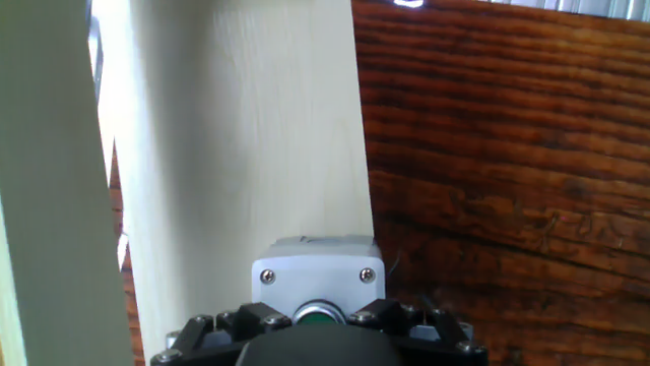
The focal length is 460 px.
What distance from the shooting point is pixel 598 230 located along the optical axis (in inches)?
13.56

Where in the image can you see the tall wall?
(46, 172)
